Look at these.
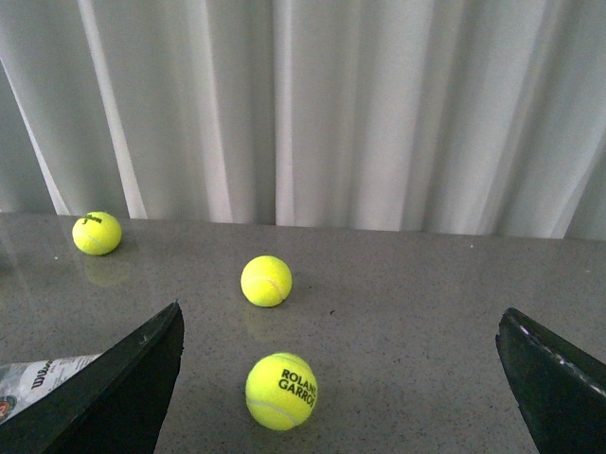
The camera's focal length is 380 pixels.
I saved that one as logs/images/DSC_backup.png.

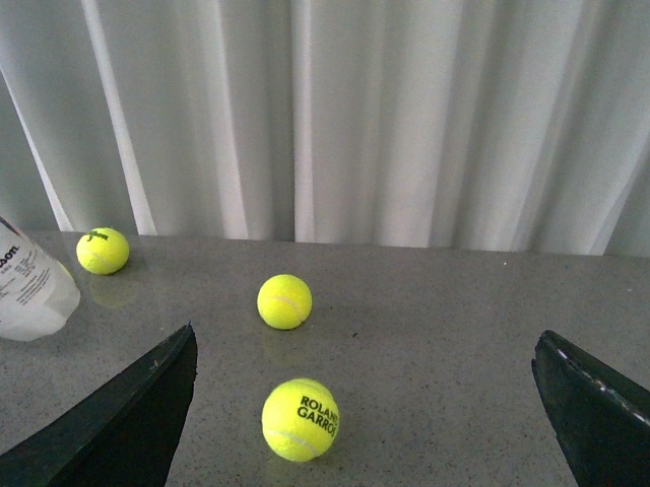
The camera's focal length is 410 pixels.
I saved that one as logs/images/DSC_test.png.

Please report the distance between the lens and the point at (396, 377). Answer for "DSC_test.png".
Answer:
Roughly 44.1cm
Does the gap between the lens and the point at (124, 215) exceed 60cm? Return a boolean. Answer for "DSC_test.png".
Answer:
True
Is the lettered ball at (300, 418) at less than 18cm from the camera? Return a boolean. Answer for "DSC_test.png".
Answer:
False
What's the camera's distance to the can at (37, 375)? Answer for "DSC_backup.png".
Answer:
Roughly 33.1cm
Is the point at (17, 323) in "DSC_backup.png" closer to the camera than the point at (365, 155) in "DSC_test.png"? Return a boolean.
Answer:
True
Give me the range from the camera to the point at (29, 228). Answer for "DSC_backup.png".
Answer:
Roughly 66.8cm
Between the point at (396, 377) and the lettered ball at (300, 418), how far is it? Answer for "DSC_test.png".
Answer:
Roughly 15.6cm
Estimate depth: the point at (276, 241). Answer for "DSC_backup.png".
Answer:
Roughly 65.2cm
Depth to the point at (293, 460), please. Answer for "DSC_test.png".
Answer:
Roughly 32.8cm
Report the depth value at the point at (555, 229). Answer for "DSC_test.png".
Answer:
Roughly 71.4cm
